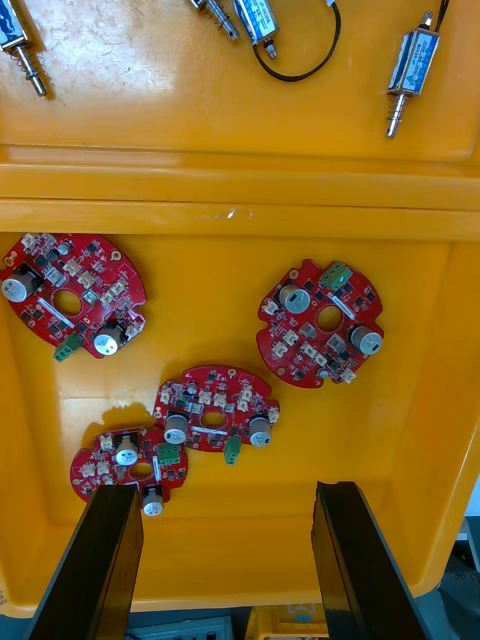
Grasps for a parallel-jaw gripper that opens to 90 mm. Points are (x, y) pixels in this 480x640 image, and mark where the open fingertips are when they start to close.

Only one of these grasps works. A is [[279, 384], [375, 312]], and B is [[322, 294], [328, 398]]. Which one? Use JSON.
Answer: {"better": "A", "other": "slips"}

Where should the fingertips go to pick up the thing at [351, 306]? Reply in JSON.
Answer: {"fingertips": [[247, 345], [352, 262]]}

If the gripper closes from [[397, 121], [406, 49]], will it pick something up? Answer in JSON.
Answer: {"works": false, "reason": "too_narrow"}

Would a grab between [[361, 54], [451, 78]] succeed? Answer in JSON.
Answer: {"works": true}

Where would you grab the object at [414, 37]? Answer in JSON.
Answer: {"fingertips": [[372, 80], [430, 93]]}

